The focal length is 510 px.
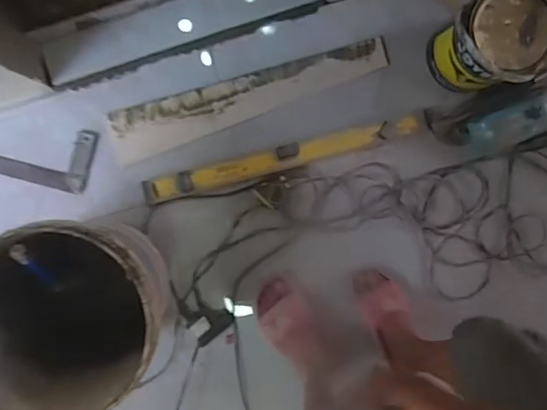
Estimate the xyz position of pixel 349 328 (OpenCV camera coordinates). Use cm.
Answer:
(16.0, 25.8, 106.6)

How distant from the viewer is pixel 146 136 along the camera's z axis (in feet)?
3.533

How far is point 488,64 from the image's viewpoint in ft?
2.871

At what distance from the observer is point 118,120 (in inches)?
41.96

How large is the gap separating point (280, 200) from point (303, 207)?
0.050 metres

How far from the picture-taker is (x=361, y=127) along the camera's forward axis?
109.6cm

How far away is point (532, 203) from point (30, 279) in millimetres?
1051

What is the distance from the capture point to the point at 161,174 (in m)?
1.091

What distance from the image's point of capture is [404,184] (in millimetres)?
1122

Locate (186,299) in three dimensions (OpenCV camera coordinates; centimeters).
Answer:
(-18.5, 20.2, 110.0)

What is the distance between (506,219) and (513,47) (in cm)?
41.1

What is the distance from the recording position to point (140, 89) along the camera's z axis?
106.8 cm

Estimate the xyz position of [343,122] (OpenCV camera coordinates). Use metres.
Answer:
(0.157, -0.186, 1.136)

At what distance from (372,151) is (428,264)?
0.929 feet

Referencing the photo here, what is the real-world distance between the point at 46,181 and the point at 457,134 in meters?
0.891

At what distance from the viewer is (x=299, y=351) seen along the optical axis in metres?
1.089

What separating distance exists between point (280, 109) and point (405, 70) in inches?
11.56

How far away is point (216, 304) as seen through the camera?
109.5cm
